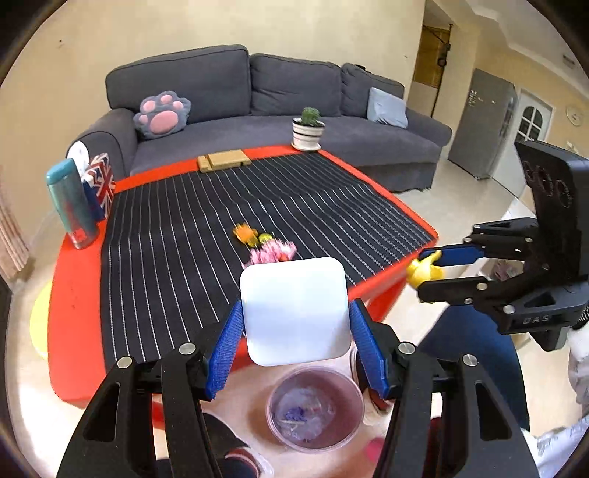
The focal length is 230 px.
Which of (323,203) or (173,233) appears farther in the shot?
(323,203)

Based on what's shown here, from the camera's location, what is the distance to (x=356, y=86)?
4.111ft

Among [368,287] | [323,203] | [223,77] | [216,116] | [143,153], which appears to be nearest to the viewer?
[368,287]

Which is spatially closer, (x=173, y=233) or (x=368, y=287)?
(x=368, y=287)

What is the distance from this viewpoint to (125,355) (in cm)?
18.2

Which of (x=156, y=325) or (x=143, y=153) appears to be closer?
(x=156, y=325)

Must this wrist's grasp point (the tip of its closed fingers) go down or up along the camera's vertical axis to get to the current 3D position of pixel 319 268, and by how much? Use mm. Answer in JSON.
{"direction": "up", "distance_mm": 25}

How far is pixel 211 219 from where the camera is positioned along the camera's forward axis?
35.9 centimetres

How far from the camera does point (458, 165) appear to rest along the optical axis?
8.873 ft

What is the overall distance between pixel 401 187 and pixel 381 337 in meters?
1.650

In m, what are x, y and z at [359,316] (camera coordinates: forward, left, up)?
(0.102, -0.030, -0.032)

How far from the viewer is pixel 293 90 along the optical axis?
3.643 ft

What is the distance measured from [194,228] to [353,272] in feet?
0.846

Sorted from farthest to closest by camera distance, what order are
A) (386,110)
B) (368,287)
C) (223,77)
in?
(386,110) → (223,77) → (368,287)

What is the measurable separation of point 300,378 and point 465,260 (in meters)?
0.477

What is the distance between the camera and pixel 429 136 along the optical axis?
4.756ft

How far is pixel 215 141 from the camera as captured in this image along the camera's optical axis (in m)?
0.753

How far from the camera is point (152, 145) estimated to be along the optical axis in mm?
731

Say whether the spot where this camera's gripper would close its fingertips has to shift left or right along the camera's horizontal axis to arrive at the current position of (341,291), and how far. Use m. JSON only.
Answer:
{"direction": "right", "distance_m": 0.024}

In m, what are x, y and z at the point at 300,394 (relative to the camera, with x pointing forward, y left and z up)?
(0.540, -0.010, -0.407)

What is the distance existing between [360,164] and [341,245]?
888mm

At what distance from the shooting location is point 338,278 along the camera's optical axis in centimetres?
11.8

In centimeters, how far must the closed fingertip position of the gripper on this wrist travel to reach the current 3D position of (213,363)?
6.8

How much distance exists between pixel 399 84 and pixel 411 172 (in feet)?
3.007

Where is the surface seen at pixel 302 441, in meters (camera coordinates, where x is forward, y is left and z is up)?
(0.444, -0.014, -0.515)

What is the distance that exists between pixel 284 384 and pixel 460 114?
3.850 meters

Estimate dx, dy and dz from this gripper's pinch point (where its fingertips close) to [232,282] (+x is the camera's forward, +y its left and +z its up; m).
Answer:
(0.150, 0.083, -0.008)
